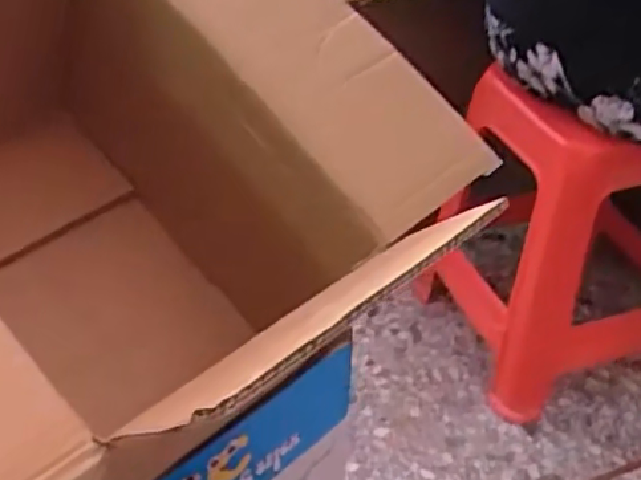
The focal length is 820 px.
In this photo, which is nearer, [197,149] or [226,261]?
[197,149]

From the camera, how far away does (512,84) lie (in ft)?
3.996

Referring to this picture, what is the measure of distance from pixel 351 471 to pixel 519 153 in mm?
538

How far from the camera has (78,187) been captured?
0.862 metres

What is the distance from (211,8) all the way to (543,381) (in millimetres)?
826

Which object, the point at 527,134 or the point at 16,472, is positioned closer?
the point at 16,472

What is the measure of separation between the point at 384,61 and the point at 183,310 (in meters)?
0.285

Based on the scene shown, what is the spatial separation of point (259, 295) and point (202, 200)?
0.382ft

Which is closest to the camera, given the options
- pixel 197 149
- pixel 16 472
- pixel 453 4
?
pixel 16 472

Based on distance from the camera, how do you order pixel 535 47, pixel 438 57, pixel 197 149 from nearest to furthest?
pixel 197 149, pixel 535 47, pixel 438 57

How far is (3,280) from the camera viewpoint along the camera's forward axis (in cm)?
76.5

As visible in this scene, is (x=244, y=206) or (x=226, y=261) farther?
(x=226, y=261)

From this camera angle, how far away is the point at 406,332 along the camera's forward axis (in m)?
1.524

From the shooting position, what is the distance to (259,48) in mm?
823

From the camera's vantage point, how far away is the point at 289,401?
74.5 centimetres

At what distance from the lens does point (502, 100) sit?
49.22 inches

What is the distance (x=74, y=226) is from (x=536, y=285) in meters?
0.704

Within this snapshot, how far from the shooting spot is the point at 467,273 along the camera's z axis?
1551 mm

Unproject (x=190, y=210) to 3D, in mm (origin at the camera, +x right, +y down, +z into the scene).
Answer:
(-134, -31, 848)

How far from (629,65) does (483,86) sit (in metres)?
0.375

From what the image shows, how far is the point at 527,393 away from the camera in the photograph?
1.317 meters

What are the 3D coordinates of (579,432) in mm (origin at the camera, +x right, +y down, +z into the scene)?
(413, 308, 1306)

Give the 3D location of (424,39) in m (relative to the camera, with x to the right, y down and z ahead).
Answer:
(0.172, -0.334, 1.364)
